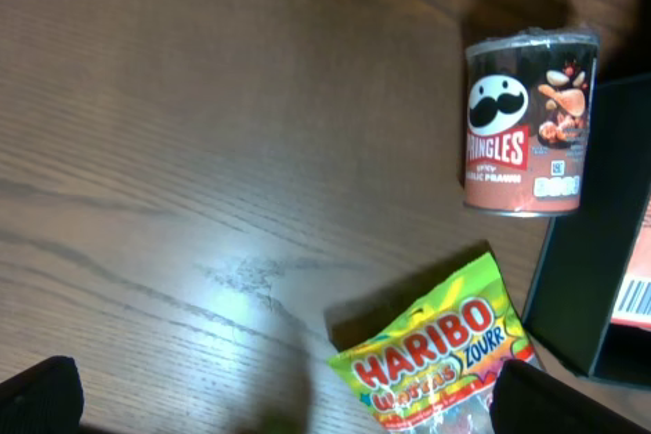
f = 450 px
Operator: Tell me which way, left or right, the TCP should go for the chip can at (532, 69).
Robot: right
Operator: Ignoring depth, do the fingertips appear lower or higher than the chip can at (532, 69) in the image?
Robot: lower
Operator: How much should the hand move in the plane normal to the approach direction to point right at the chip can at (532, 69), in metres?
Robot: 0.139 m to the right, 0.040 m up
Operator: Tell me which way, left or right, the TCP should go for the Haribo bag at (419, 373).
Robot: right
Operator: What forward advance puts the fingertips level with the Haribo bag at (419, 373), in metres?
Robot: 0.173 m
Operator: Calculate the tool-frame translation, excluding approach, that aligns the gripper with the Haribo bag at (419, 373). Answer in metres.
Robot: 0.100 m to the right, 0.169 m down
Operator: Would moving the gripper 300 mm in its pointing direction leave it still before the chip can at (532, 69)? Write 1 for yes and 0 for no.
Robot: 0
